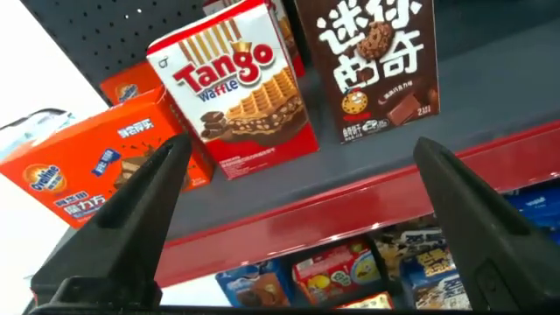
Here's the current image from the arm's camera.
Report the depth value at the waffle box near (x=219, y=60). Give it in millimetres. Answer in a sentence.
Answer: I'd say 218 mm.
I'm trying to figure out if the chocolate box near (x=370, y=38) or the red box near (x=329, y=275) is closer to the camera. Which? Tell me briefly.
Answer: The chocolate box.
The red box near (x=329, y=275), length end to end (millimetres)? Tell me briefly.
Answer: Somewhere around 157 mm.
